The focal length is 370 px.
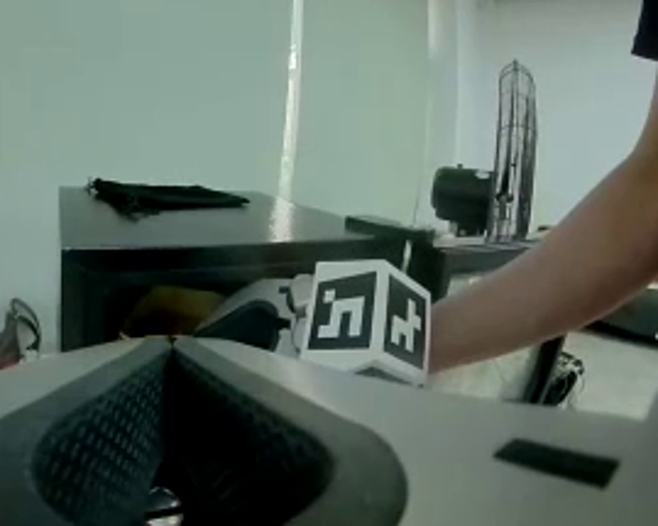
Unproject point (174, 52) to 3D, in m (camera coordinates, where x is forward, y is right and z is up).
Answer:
(0.894, -0.414, 0.610)

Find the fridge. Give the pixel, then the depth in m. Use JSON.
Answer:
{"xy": [160, 245], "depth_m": 0.276}

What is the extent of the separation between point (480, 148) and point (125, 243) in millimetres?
3827

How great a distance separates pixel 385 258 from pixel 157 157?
0.81 metres

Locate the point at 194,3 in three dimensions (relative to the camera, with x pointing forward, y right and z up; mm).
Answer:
(897, -357, 790)

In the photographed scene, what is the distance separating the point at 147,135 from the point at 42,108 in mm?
324

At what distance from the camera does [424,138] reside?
9.162ft

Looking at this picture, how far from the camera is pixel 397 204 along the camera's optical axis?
2.56 meters

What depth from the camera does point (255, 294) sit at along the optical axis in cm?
36.3

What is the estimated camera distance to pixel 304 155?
1559 mm

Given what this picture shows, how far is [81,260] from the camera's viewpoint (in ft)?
0.76

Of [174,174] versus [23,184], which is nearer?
[23,184]

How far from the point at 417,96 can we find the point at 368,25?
0.84 m

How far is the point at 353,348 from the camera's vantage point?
10.03 inches

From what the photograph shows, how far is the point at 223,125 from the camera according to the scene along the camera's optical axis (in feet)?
3.77

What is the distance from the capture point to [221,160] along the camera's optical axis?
1.18 m

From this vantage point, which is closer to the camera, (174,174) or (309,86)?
(174,174)

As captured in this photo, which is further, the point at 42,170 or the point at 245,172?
the point at 245,172
